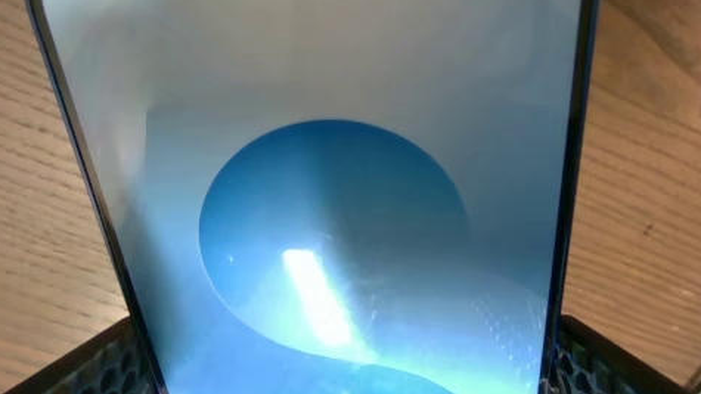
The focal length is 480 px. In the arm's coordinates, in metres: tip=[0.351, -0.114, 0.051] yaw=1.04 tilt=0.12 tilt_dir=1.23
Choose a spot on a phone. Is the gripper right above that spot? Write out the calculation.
Phone: pixel (318, 65)
Going straight down, the gripper lands at: (335, 347)
Error right in the image ≈ -0.003 m
Error up in the image ≈ 0.056 m
Image right, in the arm's axes = (cos(yaw), sin(yaw)) = (cos(1.04), sin(1.04)) = (0.506, 0.862)
Image up, in the arm's axes = (-sin(yaw), cos(yaw)) = (-0.862, 0.506)
Move = error right · image right + error up · image up = -0.003 · (0.506, 0.862) + 0.056 · (-0.862, 0.506) = (-0.050, 0.026) m
Goal = tip + move = (0.351, -0.114) + (-0.050, 0.026) = (0.301, -0.088) m
Length of the move = √((-0.050)² + 0.026²) = 0.056 m
Lined up (within 0.02 m)? 0.056 ≥ 0.02, so no
